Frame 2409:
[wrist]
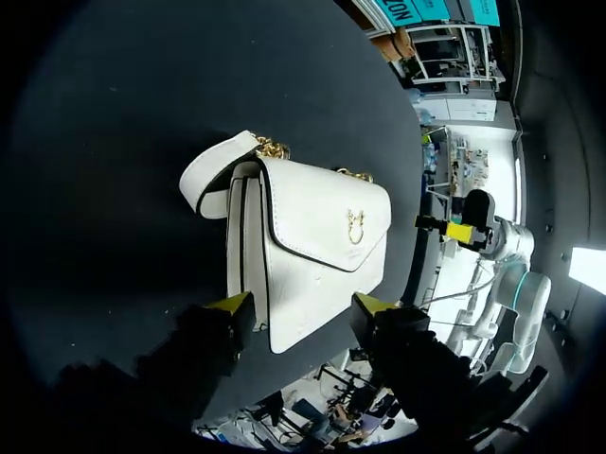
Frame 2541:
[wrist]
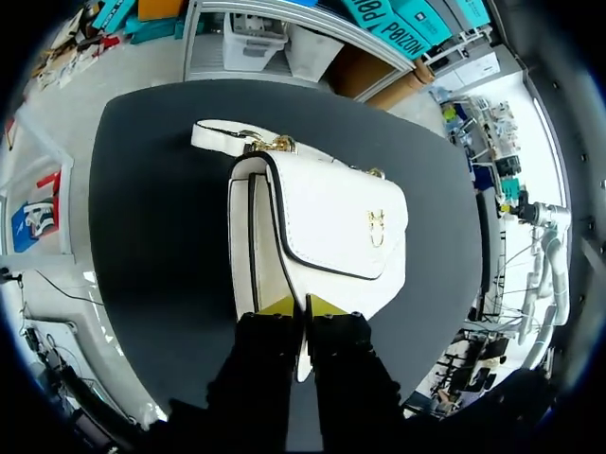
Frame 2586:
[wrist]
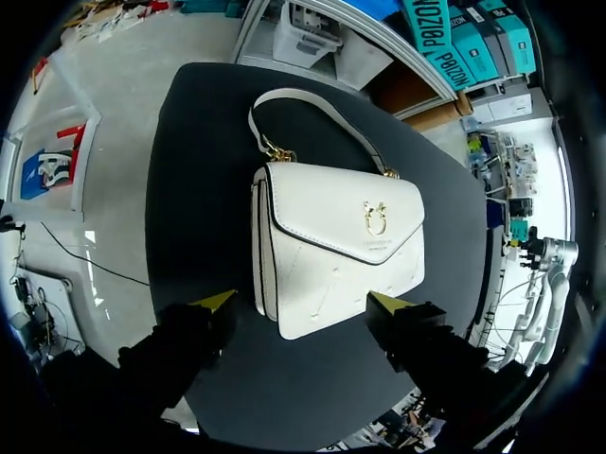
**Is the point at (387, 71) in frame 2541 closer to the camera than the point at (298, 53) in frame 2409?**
no

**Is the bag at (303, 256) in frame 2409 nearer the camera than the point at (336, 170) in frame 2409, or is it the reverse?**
bag at (303, 256) in frame 2409

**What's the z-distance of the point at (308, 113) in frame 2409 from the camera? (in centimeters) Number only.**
19.6

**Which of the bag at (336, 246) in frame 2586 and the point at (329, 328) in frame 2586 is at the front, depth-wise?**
bag at (336, 246) in frame 2586

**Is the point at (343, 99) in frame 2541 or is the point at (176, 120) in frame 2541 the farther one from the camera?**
point at (343, 99) in frame 2541

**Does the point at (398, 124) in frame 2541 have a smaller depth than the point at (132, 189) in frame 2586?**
yes

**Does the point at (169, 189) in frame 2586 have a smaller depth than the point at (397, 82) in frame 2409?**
yes

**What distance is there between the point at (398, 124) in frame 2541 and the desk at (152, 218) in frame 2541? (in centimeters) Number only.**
45.9

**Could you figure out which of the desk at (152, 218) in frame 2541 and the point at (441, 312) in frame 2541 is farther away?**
point at (441, 312) in frame 2541

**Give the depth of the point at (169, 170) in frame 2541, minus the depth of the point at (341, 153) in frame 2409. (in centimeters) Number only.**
-9.0

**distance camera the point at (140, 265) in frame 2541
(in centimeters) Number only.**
13.3

